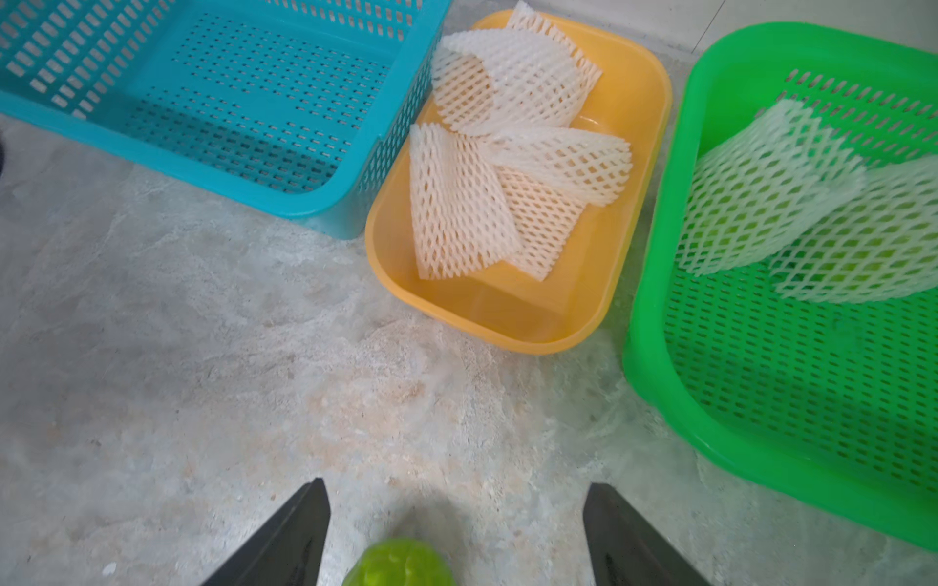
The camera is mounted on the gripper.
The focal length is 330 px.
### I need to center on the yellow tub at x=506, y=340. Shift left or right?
Right.

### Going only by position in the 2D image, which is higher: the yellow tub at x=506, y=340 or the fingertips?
The yellow tub at x=506, y=340.

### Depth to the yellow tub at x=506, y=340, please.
19.7 centimeters.

